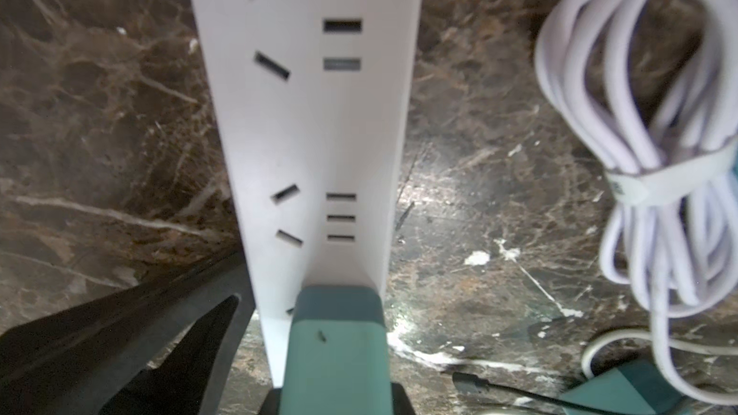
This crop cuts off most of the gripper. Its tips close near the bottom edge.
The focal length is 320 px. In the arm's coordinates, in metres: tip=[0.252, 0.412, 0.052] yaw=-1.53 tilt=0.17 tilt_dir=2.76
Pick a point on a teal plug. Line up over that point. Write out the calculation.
Teal plug: pixel (333, 357)
Going straight down, the gripper lands at: (345, 270)
Offset right in the image: about -0.001 m
Offset up in the image: about 0.025 m (measured parallel to the ground, though from here the point appears below the landing spot)
Image right, in the arm's axes = (cos(yaw), sin(yaw)) = (cos(-1.53), sin(-1.53)) = (0.041, -0.999)
Image up, in the arm's axes = (-sin(yaw), cos(yaw)) = (0.999, 0.041)
Move = offset right * image right + offset up * image up = -0.001 * (0.041, -0.999) + 0.025 * (0.999, 0.041) = (0.025, 0.002) m
New position = tip + move = (0.252, 0.412) + (0.025, 0.002) = (0.277, 0.414) m
Length of the move = sqrt(0.025^2 + 0.002^2) = 0.025 m
Lined up already (within 0.02 m)? 0.025 >= 0.02, so no
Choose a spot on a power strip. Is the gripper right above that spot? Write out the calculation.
Power strip: pixel (305, 110)
Going straight down, the gripper lands at: (345, 270)
Offset right in the image: about -0.009 m
Offset up in the image: about 0.074 m
Image right, in the arm's axes = (cos(yaw), sin(yaw)) = (cos(-1.53), sin(-1.53)) = (0.041, -0.999)
Image up, in the arm's axes = (-sin(yaw), cos(yaw)) = (0.999, 0.041)
Move = offset right * image right + offset up * image up = -0.009 * (0.041, -0.999) + 0.074 * (0.999, 0.041) = (0.074, 0.012) m
New position = tip + move = (0.252, 0.412) + (0.074, 0.012) = (0.326, 0.424) m
Length of the move = sqrt(0.074^2 + 0.012^2) = 0.075 m
Lined up (within 0.02 m)? 0.075 >= 0.02, so no
